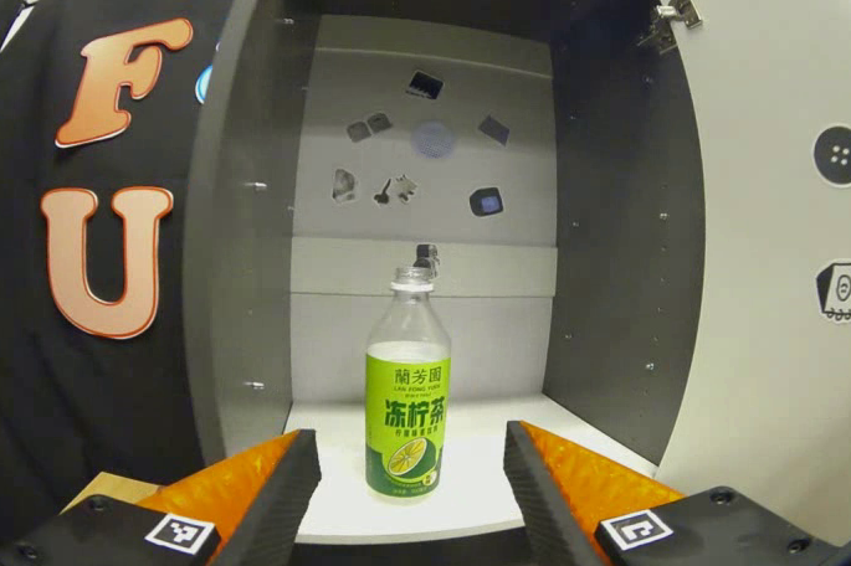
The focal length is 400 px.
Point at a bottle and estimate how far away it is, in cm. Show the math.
Position in the image: (408, 343)
Endpoints: (367, 377), (449, 380)
Apparent size = √((449 - 367)² + (380 - 377)²) = 82 px
Physical size ≈ 5.9 cm
Depth = focal length × physical size / apparent size = 400 × 5.9 / 82 = 28.8 cm
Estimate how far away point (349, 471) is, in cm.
30.7
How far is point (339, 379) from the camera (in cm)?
48.0
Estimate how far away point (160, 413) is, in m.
0.61
